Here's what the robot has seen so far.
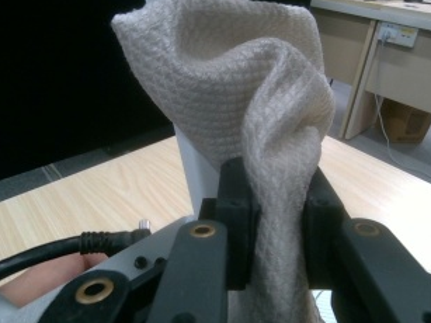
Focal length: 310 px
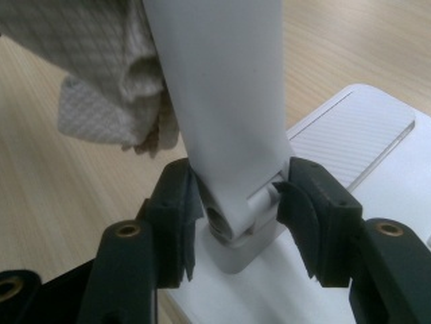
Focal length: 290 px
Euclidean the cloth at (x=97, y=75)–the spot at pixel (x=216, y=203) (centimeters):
5
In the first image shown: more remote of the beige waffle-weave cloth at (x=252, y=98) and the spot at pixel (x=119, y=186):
spot at pixel (x=119, y=186)
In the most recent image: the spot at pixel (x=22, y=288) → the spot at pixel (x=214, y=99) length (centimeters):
5
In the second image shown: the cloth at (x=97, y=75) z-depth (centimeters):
7
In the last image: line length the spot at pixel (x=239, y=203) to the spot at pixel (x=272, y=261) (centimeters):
4
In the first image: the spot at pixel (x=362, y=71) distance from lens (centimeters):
154
